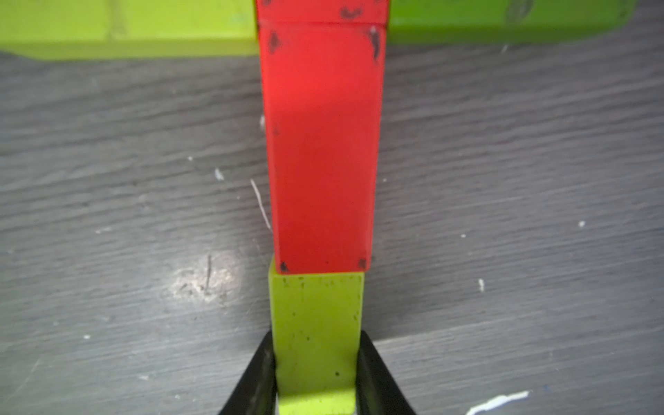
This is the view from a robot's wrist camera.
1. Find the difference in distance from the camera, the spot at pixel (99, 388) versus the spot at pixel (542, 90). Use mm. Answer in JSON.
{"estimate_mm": 27}
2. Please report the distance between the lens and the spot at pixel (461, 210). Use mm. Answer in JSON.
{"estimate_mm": 82}
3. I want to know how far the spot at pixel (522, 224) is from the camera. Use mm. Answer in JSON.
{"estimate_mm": 85}
